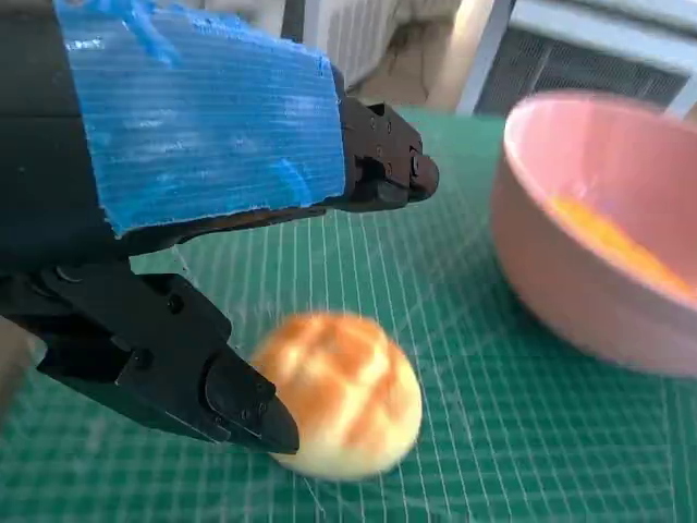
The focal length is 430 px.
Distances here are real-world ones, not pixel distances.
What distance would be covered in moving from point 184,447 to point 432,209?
235 millimetres

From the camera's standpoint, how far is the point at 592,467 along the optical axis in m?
0.208

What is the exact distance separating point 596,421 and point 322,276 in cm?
17.1

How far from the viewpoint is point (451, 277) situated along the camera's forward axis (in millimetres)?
285

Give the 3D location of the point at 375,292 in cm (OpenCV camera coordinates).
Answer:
(1.7, 1.7, 26.5)

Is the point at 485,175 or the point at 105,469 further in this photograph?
the point at 485,175

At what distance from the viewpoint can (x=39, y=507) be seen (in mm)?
162

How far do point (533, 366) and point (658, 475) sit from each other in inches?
2.93

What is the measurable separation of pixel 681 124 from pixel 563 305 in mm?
194

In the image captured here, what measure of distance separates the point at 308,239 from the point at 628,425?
21.3 cm

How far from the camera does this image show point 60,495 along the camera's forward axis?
6.52 inches

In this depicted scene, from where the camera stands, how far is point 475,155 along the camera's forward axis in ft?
1.298

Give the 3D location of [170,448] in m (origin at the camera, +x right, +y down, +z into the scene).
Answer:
(-0.076, 0.079, 0.183)

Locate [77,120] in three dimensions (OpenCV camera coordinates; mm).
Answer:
(-33, -17, 51)

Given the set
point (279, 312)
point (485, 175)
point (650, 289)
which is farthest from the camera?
point (485, 175)

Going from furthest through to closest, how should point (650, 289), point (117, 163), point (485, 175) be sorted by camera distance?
point (485, 175)
point (650, 289)
point (117, 163)

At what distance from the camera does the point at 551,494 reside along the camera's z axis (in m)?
0.196

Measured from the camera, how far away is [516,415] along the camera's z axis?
0.221 metres

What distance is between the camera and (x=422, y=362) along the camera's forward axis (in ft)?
0.771

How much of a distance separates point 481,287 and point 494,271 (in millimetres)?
20

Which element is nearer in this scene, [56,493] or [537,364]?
[56,493]

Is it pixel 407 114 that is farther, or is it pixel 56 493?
pixel 407 114

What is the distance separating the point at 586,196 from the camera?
316 mm
